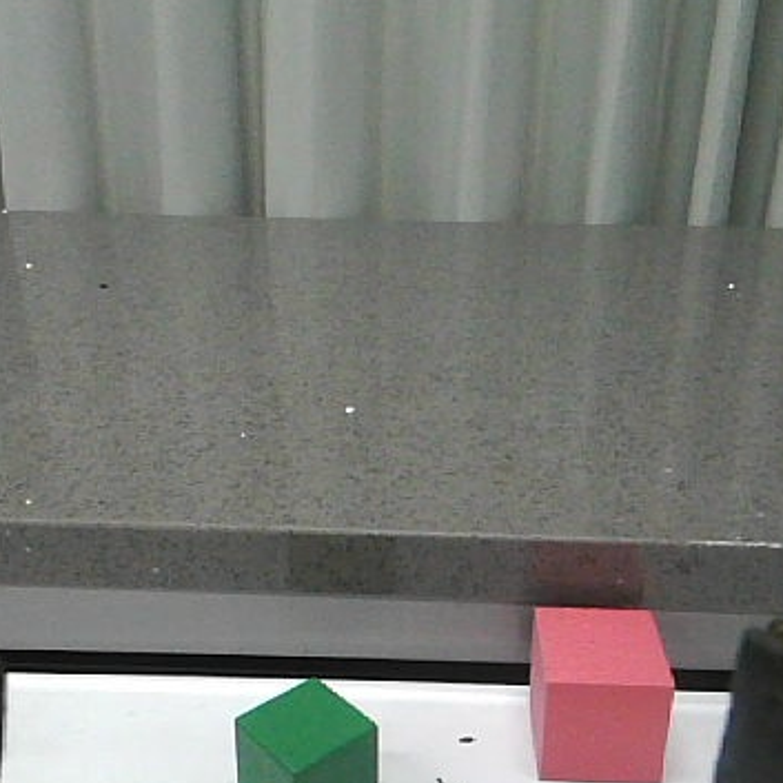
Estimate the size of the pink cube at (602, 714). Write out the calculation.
Actual span ≈ 8.2 cm
Endpoints: (602, 611), (602, 781)
Span in pixels = 781 − 611 = 170 px
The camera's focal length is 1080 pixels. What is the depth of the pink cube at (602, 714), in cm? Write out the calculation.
Distance = focal length × actual span ÷ span in pixels = 1080 × 8.2 ÷ 170 = 52.1 cm
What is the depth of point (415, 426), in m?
0.675
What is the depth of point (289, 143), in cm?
111.1
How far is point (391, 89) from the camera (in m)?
1.113
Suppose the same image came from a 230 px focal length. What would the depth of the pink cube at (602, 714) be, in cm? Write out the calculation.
Distance = focal length × actual span ÷ span in pixels = 230 × 8.2 ÷ 170 = 11.1 cm
